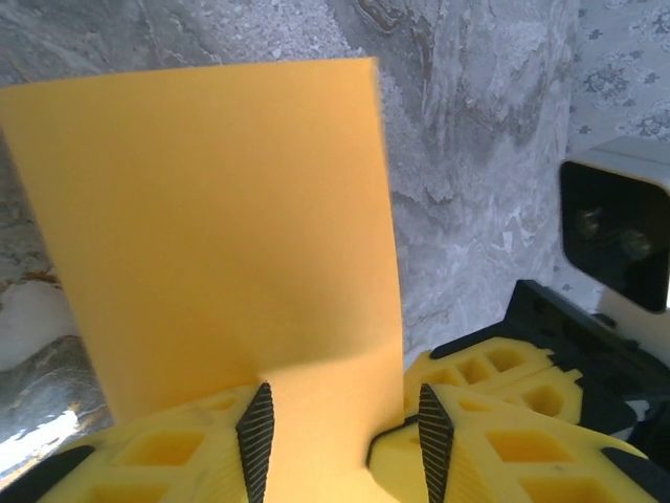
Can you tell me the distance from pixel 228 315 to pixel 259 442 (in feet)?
0.088

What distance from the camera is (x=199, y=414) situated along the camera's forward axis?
73mm

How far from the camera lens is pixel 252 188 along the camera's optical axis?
0.084 m

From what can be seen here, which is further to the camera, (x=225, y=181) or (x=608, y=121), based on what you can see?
(x=608, y=121)

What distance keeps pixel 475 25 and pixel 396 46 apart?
0.100 metres

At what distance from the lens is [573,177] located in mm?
130

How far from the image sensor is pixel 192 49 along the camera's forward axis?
11.1cm

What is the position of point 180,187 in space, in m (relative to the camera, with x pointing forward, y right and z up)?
(0.079, -0.031, 0.013)

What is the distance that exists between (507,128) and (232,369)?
0.311 meters

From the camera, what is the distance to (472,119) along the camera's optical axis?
0.890 ft

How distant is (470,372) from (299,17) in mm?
135

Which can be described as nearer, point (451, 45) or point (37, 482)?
point (37, 482)

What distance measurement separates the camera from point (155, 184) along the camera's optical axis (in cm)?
7.8

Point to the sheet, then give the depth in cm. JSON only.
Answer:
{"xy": [231, 232], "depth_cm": 8.6}

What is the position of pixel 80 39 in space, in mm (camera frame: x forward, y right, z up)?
(90, -58, 47)

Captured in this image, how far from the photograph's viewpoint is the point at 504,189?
0.345 metres

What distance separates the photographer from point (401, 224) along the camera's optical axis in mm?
216

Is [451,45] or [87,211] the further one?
[451,45]
